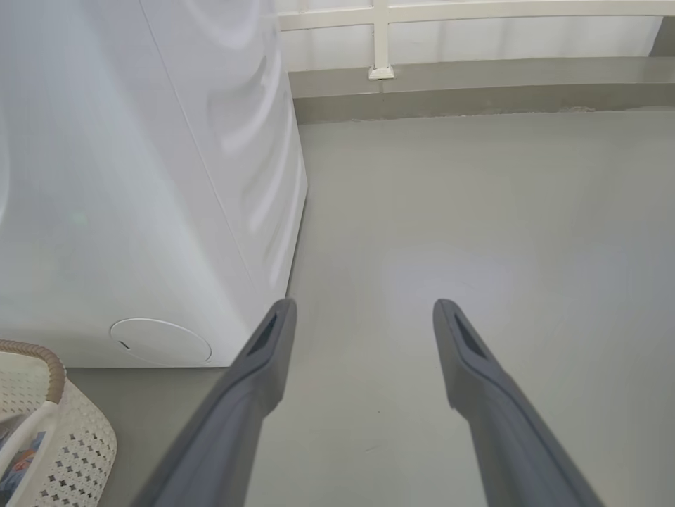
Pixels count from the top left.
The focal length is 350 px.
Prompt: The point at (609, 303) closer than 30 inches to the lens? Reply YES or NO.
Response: YES

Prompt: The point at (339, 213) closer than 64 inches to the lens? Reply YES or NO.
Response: YES

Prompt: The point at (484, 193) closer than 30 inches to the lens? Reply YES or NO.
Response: YES

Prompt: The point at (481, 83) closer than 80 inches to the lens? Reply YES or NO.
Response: YES

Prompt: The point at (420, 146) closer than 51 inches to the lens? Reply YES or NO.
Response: YES

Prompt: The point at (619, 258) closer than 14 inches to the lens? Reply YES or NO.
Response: NO

